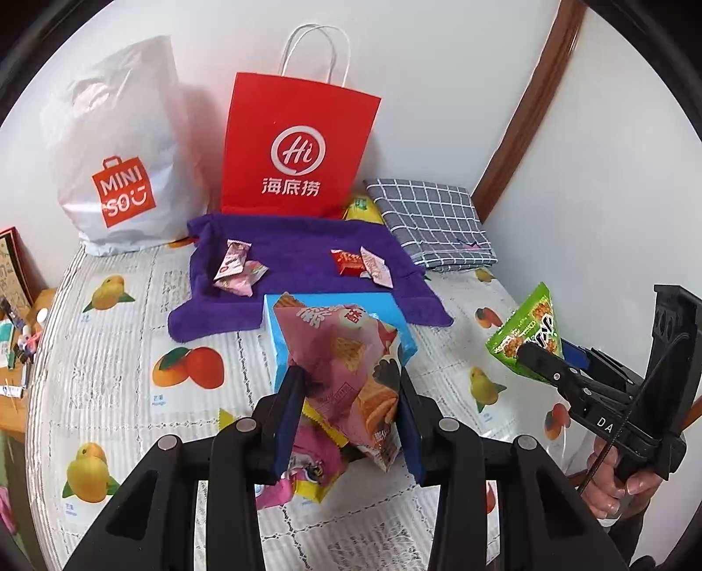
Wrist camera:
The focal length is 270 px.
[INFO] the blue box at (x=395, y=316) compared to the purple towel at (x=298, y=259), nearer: the blue box
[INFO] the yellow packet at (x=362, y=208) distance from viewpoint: 51.2 centimeters
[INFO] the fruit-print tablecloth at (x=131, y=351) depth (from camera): 23.0 centimeters
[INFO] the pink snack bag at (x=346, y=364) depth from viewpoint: 10.6 centimeters
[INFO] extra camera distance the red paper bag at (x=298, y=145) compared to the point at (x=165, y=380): 12.5 centimeters
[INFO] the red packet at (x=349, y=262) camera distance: 41.0 centimeters
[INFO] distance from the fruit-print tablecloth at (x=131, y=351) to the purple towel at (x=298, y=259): 27.8 centimeters
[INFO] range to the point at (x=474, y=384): 34.1 centimeters
